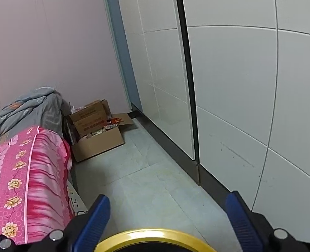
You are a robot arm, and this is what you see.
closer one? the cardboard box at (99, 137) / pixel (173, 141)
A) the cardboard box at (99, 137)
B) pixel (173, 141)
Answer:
B
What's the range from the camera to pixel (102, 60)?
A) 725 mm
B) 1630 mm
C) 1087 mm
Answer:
B
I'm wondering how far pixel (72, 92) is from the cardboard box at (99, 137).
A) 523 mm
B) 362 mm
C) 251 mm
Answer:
A
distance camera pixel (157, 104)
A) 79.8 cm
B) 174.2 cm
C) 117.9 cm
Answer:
C
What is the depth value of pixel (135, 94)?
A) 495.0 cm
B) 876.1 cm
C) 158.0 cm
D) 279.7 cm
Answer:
C
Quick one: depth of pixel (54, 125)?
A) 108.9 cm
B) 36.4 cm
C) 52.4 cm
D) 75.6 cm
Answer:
A
